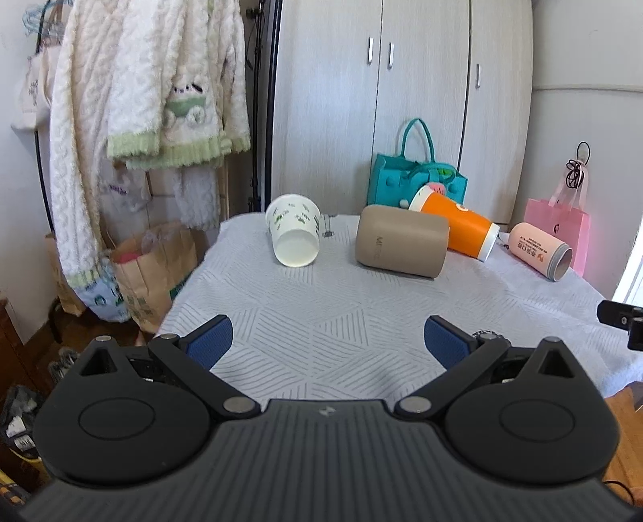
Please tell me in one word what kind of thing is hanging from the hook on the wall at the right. Bag
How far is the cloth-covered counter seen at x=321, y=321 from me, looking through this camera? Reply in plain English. The depth is 26.1 cm.
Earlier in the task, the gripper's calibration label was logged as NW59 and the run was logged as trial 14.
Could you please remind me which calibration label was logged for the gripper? The gripper's calibration label was logged as NW59.
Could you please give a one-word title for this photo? Bedroom
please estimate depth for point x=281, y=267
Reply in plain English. About 34.2 cm from the camera.
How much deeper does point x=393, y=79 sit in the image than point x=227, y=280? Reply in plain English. 56.5 cm more distance.
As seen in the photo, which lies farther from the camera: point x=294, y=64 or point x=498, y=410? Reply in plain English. Point x=294, y=64.
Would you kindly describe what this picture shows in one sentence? A gripper faces a surface covered with a pale patterned cloth, on which several cups and a taupe cylindrical object lie, with bags, hanging clothes and a pale cupboard around it.
